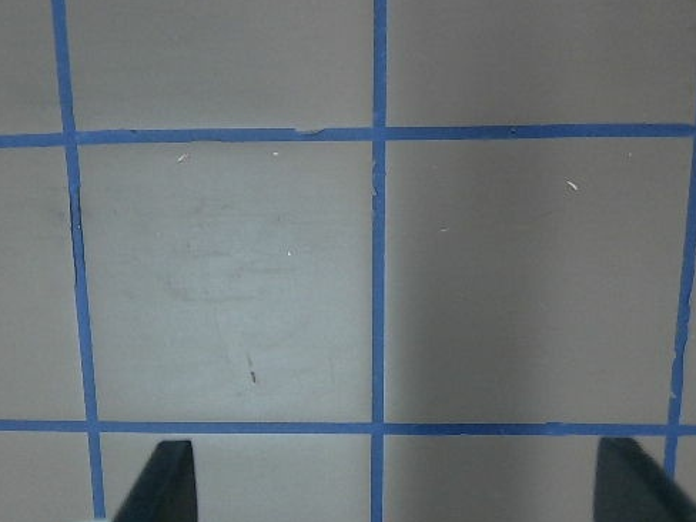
(1) Does the gap between the lens and the spot at (367, 59) exceed 200mm? Reply YES or NO.
Solution: YES
(2) I'm checking: the spot at (308, 236) further than 200mm from the camera? Reply YES or NO.
Solution: YES
(3) i need the depth for the spot at (585, 111)
[millimeters] No need to be exact. Answer in a sentence.
Solution: That's 506mm.
(4) What is the depth value of the spot at (37, 390) in millimeters? No need to be exact. Answer in a sentence.
Solution: The spot at (37, 390) sits about 558mm away.
(5) Distance of the spot at (183, 140) from the lens in millimeters? No need to be exact. Tell me briefly.
Solution: About 521mm.
(6) What's the camera's distance to the spot at (381, 230) in millimeters? No need to be exact. Answer in a sentence.
Solution: That's 526mm.
(7) Guess how far the spot at (278, 169) is from the lens. [millimeters] No need to be exact. Answer in a sentence.
Solution: That's 522mm.
